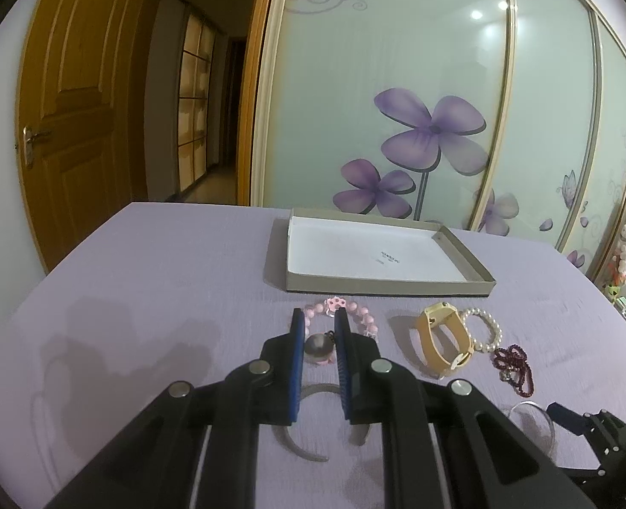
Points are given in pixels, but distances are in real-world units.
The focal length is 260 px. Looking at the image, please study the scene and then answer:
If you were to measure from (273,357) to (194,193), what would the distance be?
3015 mm

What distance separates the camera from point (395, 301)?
0.984ft

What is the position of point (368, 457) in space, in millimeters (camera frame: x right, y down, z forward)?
(38, 146, 143)

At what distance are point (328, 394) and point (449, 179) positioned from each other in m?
0.861

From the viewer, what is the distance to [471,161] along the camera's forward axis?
770 millimetres

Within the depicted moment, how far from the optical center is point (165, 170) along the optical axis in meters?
2.043

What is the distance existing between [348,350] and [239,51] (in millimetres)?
3977

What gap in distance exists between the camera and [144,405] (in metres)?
0.149

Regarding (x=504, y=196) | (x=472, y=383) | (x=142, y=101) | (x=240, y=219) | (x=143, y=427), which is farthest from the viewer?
(x=142, y=101)

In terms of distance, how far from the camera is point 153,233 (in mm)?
370

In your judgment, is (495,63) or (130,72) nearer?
(495,63)

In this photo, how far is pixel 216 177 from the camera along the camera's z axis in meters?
3.252

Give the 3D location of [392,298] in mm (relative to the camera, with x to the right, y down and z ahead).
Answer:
(96, 53, 304)

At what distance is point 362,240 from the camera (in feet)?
1.378

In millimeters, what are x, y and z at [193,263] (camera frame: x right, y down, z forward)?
(-156, 12, 317)

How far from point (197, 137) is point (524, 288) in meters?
3.258

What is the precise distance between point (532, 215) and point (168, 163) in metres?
2.743

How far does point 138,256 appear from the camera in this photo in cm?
31.3

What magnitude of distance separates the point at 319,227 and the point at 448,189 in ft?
2.088

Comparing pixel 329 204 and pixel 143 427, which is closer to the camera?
pixel 143 427

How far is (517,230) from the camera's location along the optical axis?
0.966 metres

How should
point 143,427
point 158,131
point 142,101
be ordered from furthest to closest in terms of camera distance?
point 158,131
point 142,101
point 143,427

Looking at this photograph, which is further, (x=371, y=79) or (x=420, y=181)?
(x=420, y=181)
